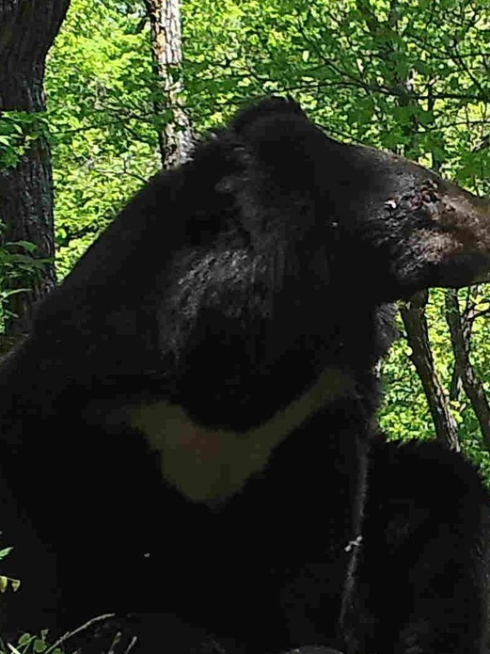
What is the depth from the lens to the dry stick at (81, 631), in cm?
273.8
